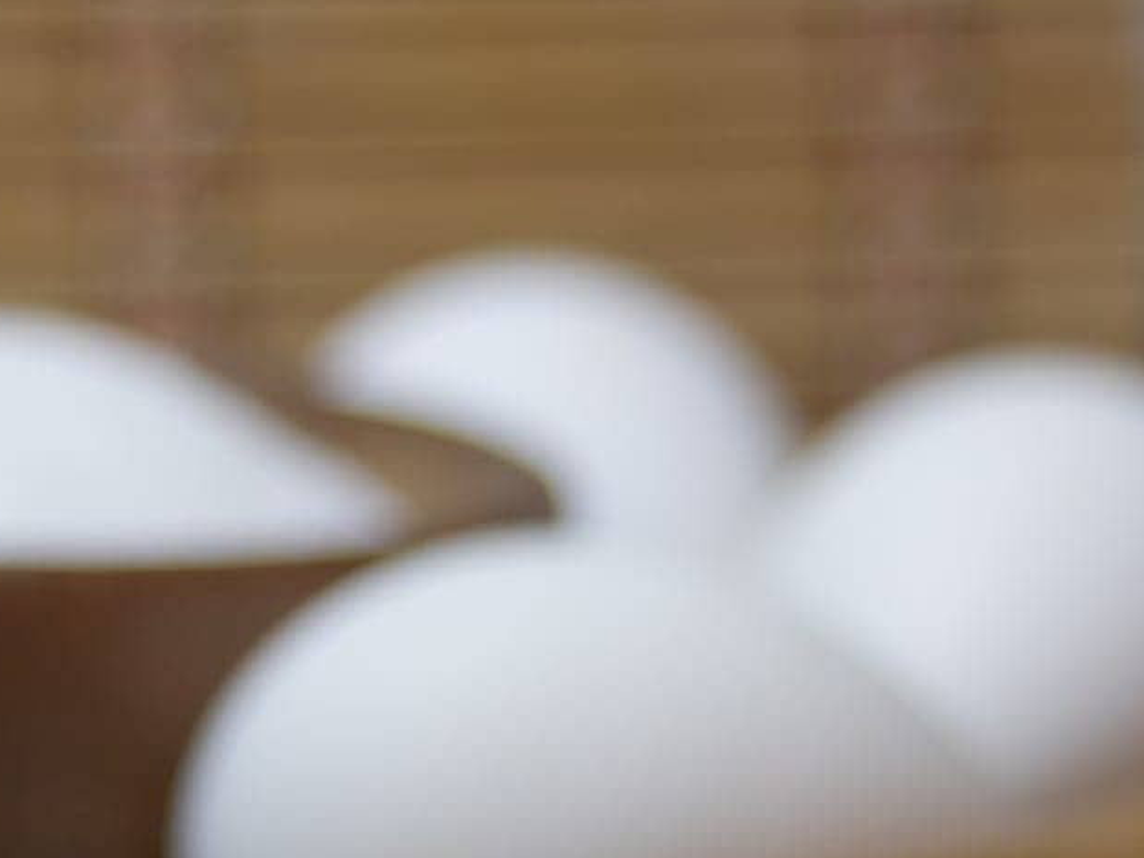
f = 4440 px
What's the distance from my viewpoint to pixel (862, 719)? [centimeters] Number only.
=> 37
If I'm looking through this camera, how far away is the white egg @ (531, 765)? [centimeters] Number only.
=> 36
how far away is pixel (595, 609) from pixel (500, 379)
[centimeters] Number only.
=> 19
